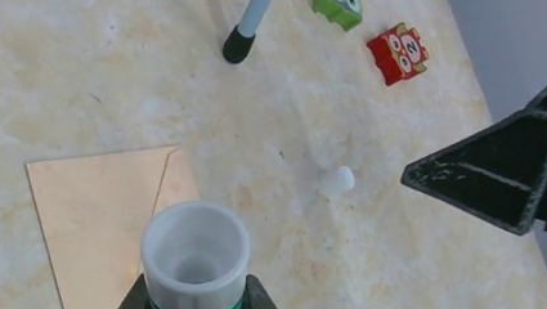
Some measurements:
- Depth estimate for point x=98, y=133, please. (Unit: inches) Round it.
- 13 inches.
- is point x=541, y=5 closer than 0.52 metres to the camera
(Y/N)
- N.
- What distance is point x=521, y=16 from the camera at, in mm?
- 746 millimetres.
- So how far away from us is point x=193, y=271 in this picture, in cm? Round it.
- 11 centimetres.
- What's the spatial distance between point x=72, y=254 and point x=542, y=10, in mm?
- 649 millimetres.
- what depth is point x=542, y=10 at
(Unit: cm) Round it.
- 73 centimetres.
